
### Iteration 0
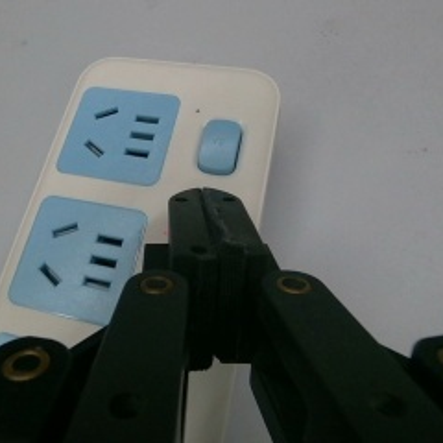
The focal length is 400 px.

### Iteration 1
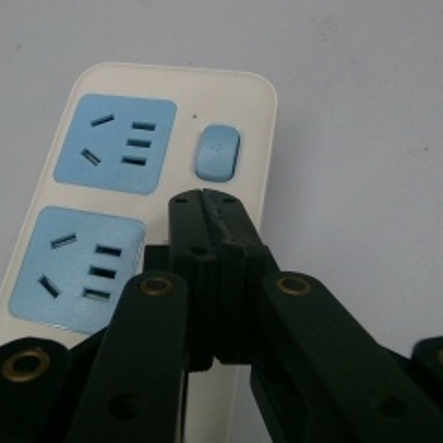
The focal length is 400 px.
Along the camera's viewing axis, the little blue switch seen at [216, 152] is 12.2cm out.
